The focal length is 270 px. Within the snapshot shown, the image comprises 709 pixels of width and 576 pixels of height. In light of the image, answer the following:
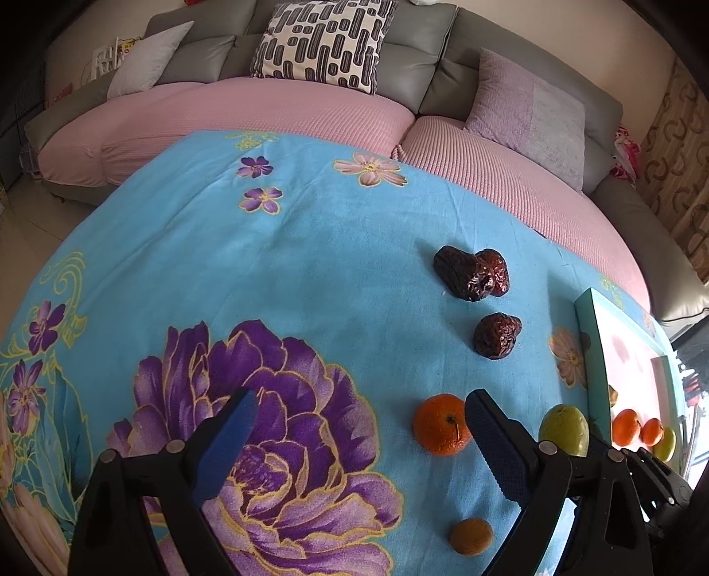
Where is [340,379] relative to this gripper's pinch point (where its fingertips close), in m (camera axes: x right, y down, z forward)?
(-0.011, 0.005, 0.025)

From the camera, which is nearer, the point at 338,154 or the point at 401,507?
the point at 401,507

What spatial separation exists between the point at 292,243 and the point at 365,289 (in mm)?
70

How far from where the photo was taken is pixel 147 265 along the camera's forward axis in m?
0.161

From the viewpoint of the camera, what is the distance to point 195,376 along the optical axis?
0.133 metres

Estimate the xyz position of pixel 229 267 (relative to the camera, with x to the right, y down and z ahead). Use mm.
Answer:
(-94, -32, 180)

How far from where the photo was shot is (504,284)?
0.717 ft

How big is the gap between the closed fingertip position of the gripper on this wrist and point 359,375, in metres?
0.030

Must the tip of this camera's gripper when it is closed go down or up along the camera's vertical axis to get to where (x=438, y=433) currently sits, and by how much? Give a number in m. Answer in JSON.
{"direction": "down", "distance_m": 0.029}

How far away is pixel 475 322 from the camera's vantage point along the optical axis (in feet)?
0.677

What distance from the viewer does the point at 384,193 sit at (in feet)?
0.886

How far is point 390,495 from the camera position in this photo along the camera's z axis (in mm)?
125

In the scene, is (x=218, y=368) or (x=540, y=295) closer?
(x=218, y=368)

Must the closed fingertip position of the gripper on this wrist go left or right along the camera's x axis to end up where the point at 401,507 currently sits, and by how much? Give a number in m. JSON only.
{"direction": "right", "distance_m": 0.024}

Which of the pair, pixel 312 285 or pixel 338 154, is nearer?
pixel 312 285

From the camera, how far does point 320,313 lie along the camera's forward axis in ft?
0.584

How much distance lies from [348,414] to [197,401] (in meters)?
0.087

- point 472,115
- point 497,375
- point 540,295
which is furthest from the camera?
point 472,115

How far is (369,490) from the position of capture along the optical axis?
0.124 metres

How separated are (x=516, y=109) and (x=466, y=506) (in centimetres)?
82.5

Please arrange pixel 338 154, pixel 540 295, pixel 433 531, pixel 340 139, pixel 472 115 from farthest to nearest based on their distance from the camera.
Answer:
pixel 472 115 → pixel 340 139 → pixel 338 154 → pixel 540 295 → pixel 433 531

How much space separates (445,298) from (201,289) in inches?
7.24

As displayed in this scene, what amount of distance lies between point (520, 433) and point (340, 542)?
0.107 m

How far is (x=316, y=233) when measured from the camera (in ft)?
0.712

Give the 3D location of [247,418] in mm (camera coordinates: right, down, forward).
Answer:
(-46, 44, 100)

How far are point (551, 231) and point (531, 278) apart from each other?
0.201m

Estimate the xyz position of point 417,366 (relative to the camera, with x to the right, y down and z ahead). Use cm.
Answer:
(3.8, 3.5, 17.3)
